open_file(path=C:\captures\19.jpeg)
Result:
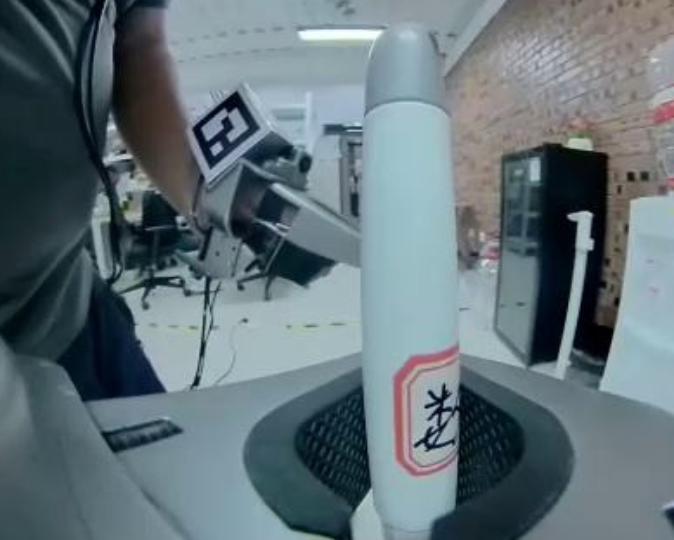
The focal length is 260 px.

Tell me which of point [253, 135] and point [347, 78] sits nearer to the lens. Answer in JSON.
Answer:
{"value": "point [253, 135]"}
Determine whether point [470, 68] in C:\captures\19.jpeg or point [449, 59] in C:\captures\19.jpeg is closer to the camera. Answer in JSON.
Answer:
{"value": "point [470, 68] in C:\\captures\\19.jpeg"}
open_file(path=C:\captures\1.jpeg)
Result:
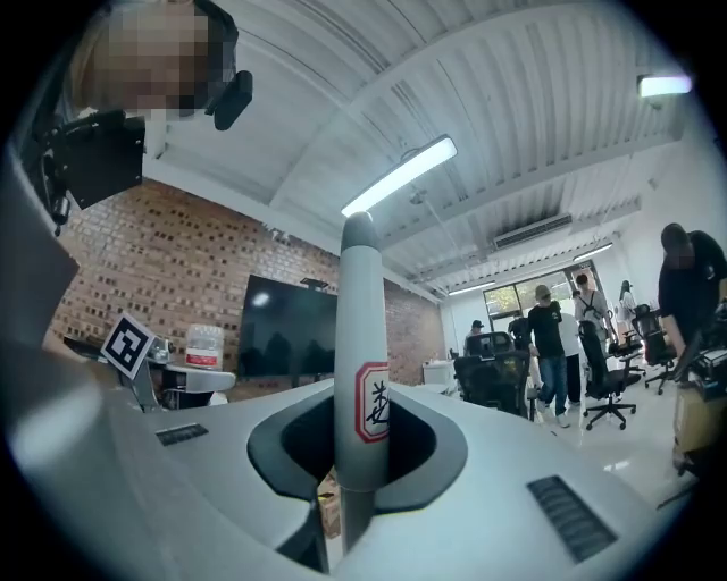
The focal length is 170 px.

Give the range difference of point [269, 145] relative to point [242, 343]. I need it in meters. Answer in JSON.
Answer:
{"value_m": 0.35}
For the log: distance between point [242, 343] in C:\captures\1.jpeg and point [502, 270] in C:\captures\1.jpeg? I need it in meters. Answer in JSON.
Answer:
{"value_m": 5.87}
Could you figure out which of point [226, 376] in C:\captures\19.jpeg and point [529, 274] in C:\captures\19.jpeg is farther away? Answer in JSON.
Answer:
{"value": "point [226, 376] in C:\\captures\\19.jpeg"}
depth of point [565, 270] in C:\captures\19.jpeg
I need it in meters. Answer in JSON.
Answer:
{"value_m": 0.92}
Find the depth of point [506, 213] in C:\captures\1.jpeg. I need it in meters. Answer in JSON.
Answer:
{"value_m": 2.24}
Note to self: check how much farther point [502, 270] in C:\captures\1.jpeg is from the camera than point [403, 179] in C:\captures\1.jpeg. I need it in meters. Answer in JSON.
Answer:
{"value_m": 2.75}
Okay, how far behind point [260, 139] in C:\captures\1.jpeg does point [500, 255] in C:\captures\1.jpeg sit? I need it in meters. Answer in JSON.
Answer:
{"value_m": 1.48}
